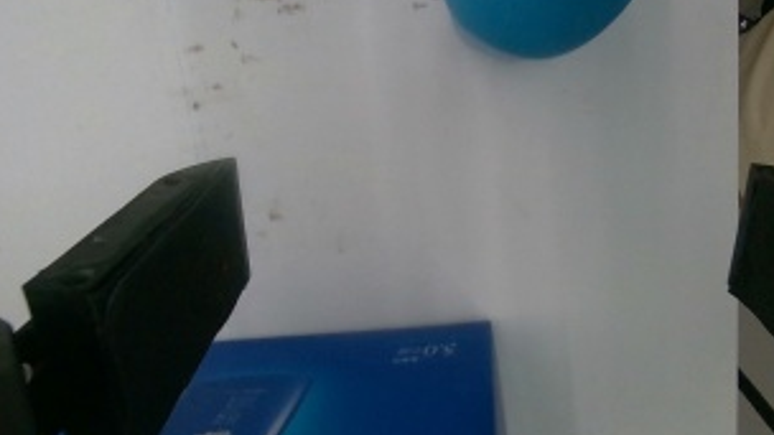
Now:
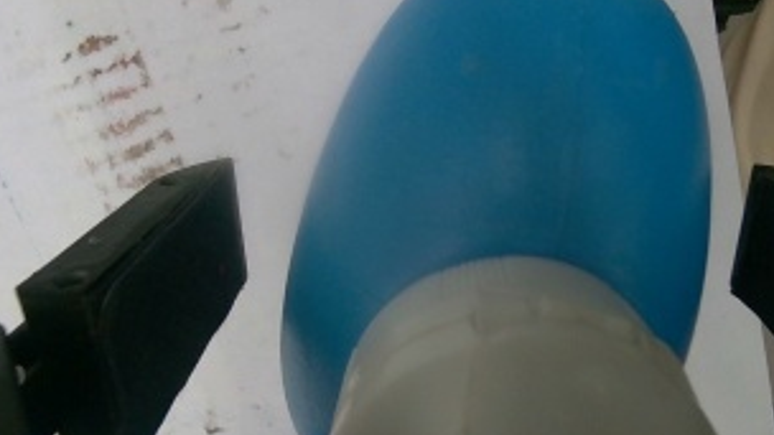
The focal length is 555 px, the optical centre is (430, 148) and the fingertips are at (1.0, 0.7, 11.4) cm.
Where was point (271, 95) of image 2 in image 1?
out of view
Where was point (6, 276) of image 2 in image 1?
[147, 53]
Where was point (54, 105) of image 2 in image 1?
out of view
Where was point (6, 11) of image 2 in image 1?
out of view
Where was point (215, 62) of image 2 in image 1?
out of view
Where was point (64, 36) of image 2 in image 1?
out of view
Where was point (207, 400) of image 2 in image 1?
[275, 191]
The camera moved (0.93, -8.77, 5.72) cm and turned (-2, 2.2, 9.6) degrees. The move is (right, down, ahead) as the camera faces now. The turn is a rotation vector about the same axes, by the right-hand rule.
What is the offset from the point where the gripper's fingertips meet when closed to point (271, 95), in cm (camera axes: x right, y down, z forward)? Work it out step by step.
Match in image 1: out of view, so can't triangulate
Depth: about 22.3 cm
Right of the camera = (x - centre x) * depth / focal length = (271 - 430) * 22.3 / 555 = -6.4 cm
Down from the camera = (y - centre y) * depth / focal length = (95 - 148) * 22.3 / 555 = -2.1 cm
Offset = (right, down, depth) - fingertips = (-6.4, -2.1, 22.3) - (1.0, 0.7, 11.4) = (-7.4, -2.8, 10.9) cm
Between the fingers? no
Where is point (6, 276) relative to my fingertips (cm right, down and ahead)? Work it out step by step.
Match in image 1: (147, 53)
Lens distortion: small
Corrected for the turn = (147, 53) rotated by (2, -2.2, -9.6) degrees = (104, 83)
Parallax in y = 83 - 276 = -193 px
Pixels from centre = 83 - 148 = -65 px
Depth = (focal length * move down - pixels from centre * move ahead) / parallax = (555 * (-8.77) - (-65) * 5.72) / (-193) = (-4867.35 - (-371.8)) / (-193) = -4495.55 / (-193) = 23.3 cm
Right of the camera: about -18.0 cm
Down from the camera: about 5.4 cm
Offset = (right, down, depth) - fingertips = (-18.0, 5.4, 23.3) - (1.0, 0.7, 11.4) = (-19.0, 4.7, 11.9) cm
Between the fingers? no
